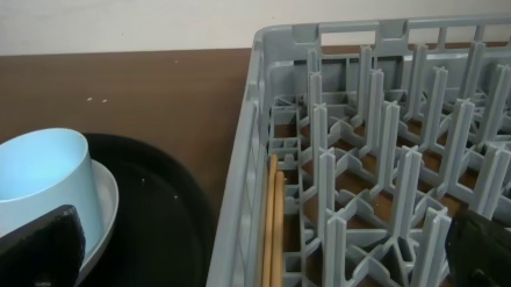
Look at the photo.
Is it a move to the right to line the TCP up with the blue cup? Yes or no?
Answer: No
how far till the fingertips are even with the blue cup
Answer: Approximately 0.158 m
